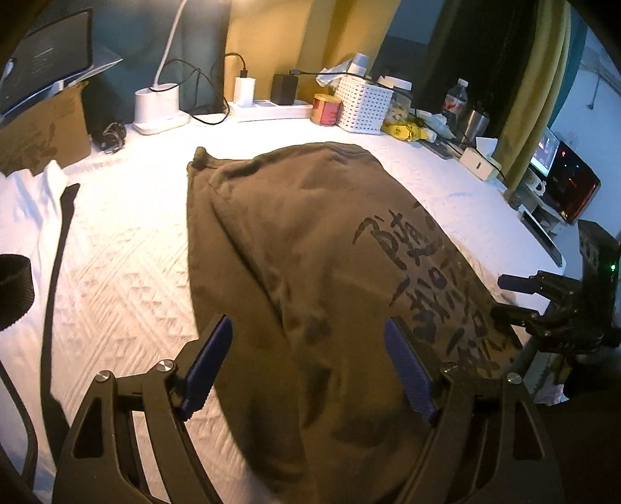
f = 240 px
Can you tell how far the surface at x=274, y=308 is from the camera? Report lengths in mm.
154 millimeters
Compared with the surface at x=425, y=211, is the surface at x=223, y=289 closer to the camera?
yep
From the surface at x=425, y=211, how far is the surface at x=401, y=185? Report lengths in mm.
49 millimeters
